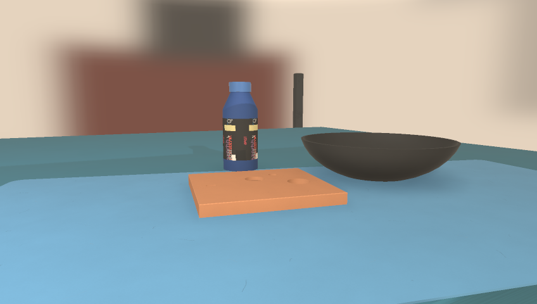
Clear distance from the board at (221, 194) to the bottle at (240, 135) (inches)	2.0
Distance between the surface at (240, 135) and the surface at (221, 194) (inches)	6.3
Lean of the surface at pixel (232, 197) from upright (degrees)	90
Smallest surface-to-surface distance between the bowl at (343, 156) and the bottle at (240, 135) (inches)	2.4
